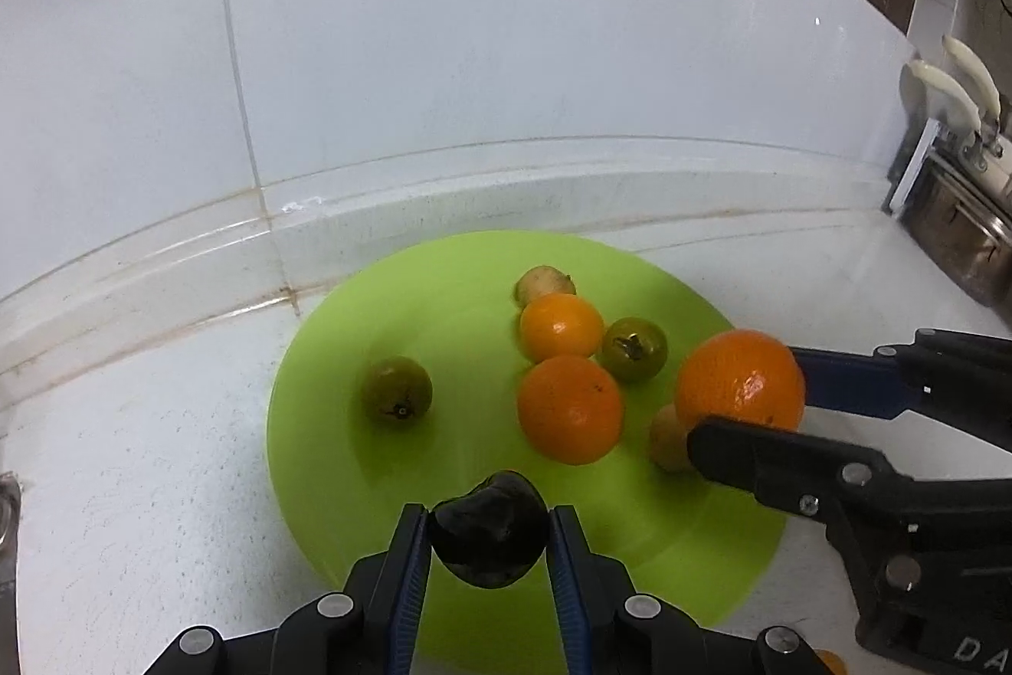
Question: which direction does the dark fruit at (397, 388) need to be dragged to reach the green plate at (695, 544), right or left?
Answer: right

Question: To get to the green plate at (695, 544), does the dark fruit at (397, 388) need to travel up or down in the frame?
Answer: down

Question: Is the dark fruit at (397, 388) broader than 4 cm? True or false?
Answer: false

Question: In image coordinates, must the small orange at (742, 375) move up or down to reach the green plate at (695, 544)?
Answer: down

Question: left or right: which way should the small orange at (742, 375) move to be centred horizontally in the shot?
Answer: left

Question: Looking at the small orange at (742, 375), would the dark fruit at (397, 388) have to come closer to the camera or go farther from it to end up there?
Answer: closer

